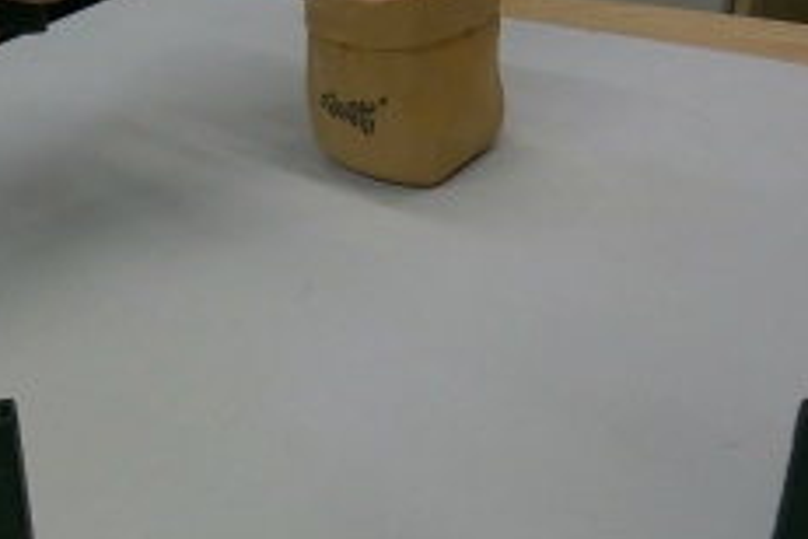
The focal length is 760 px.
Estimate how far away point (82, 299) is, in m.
0.299
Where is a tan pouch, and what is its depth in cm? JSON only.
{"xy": [407, 106], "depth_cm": 29.1}
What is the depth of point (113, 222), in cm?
34.1
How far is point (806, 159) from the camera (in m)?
0.283
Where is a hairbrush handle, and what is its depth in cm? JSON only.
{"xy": [15, 15], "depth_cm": 31.1}
